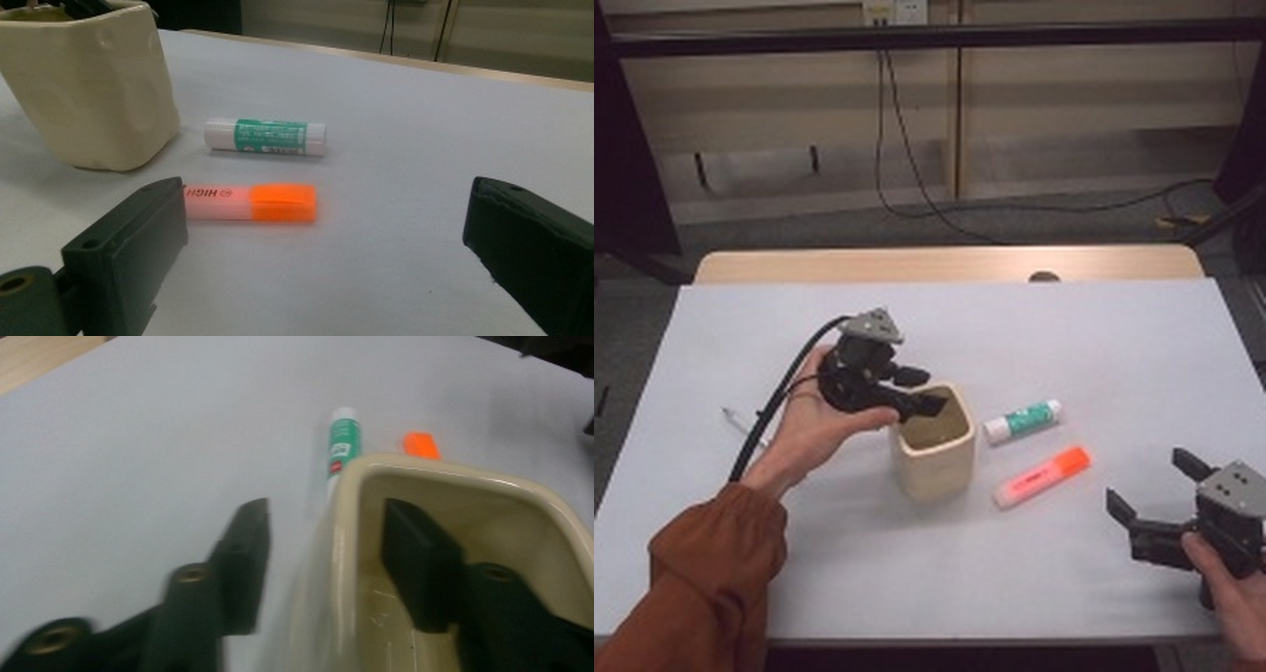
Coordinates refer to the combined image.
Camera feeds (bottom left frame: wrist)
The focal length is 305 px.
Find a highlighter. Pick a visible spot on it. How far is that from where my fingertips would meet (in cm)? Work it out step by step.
Where the fingertips would meet: pixel (323, 524), depth ≈ 11.4 cm
Highlighter: pixel (422, 445), depth ≈ 24.7 cm
Forward = object depth − fingertip depth = 24.7 − 11.4 = 13.3 cm
Right of the fingertips ≈ 9.2 cm
Down from the fingertips ≈ -5.5 cm
Distance = √(forward² + right² + down²) = √(13.3² + 9.2² + (-5.5)²) = 17.1 cm
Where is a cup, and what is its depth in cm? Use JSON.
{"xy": [504, 525], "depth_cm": 9.4}
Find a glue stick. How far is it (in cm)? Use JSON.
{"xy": [342, 446], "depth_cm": 22.0}
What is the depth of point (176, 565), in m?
0.179
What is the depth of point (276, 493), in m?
0.218
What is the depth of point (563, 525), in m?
0.081
